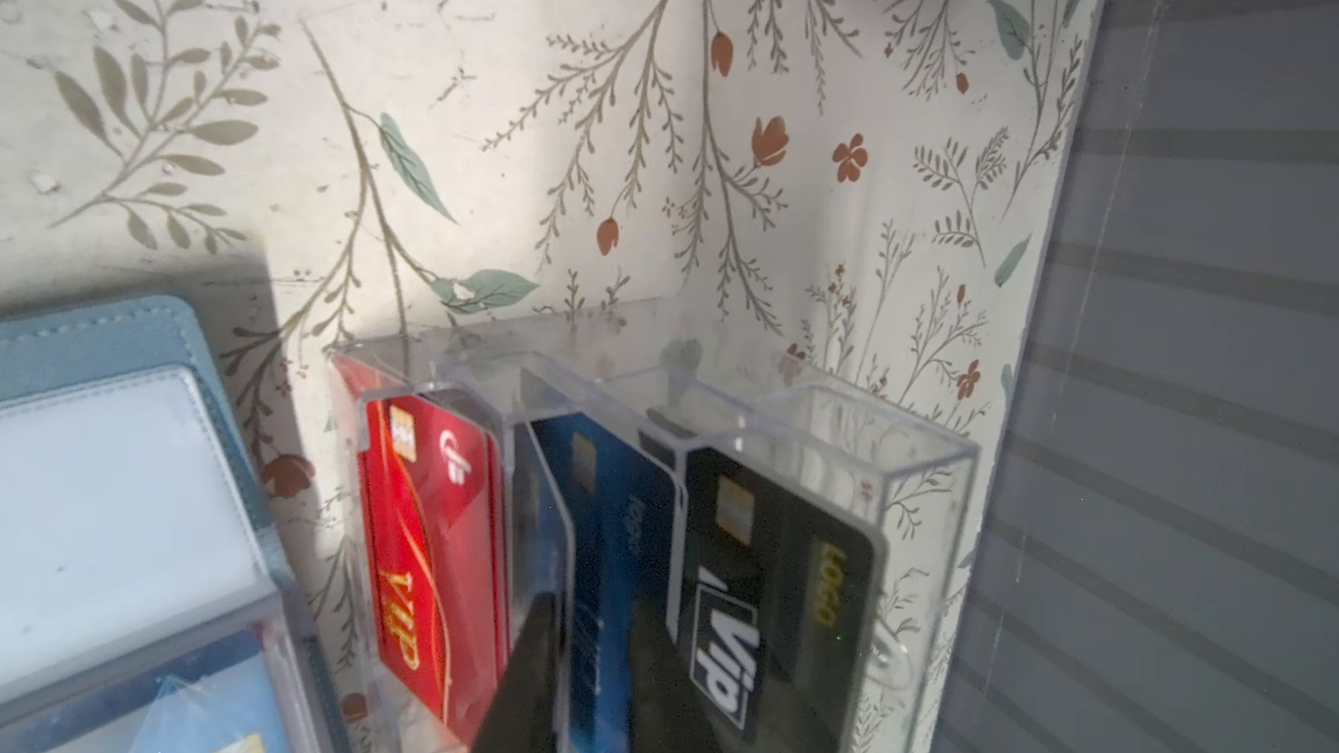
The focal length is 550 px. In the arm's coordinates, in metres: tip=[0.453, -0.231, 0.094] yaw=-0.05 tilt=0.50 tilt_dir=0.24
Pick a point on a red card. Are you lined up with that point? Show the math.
Red card: at (428, 464)
Spot straight below the gripper: (459, 418)
Gap right in the picture ~ -0.016 m
Gap up in the picture ~ 0.013 m, after correcting for the viewing angle (in raw pixels, the point is below the landing spot)
Picture right, in the arm's axes = (cos(yaw), sin(yaw)) = (cos(-0.05), sin(-0.05)) = (0.999, -0.050)
Picture up, in the arm's axes = (-sin(yaw), cos(yaw)) = (0.050, 0.999)
Move = gap right * picture right + gap up * picture up = -0.016 * (0.999, -0.050) + 0.013 * (0.050, 0.999) = (-0.015, 0.014) m
Target = tip + move = (0.453, -0.231) + (-0.015, 0.014) = (0.438, -0.217) m
Distance to move = sqrt((-0.015)**2 + 0.014**2) = 0.021 m
Lined up (within 0.02 m)? 0.021 >= 0.02, so no
